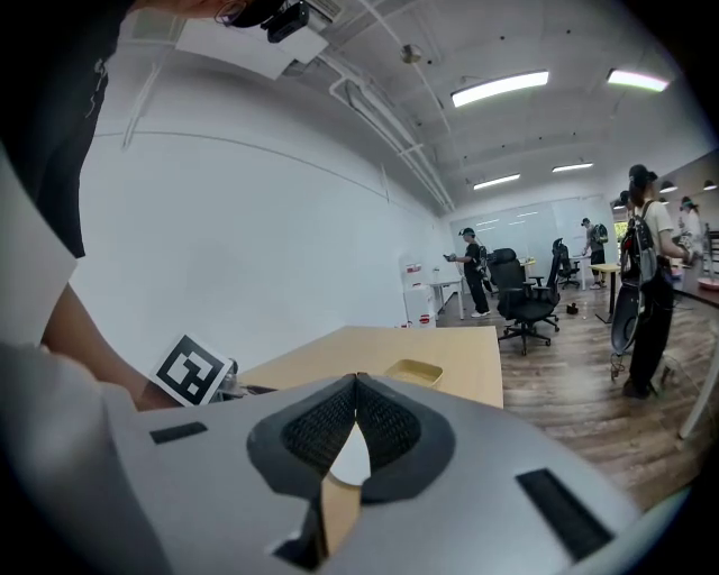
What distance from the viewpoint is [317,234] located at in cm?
117.0

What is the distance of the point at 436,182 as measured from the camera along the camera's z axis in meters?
2.801

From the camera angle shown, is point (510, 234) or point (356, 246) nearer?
point (356, 246)

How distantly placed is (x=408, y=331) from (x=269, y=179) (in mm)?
1268

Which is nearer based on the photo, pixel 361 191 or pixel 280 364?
pixel 280 364

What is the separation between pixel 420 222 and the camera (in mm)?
3109

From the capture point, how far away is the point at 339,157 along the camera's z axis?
4.746 ft

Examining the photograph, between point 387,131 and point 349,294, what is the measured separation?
6.086 feet

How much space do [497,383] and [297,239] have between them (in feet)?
3.882

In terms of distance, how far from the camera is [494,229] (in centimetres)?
365.6

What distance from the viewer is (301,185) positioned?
1.085m

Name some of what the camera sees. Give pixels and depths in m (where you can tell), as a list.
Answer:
- shallow yellow rectangular dish (410, 370): 0.519 m
- white plate (351, 461)

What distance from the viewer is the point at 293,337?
954mm

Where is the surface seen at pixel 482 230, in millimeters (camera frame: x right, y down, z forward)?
(3333, -1575, 3857)

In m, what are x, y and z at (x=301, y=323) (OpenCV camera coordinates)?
(-0.356, 0.218, 1.007)

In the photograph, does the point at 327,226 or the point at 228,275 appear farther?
the point at 327,226

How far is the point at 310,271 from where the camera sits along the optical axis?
1098mm

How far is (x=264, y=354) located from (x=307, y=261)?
625mm
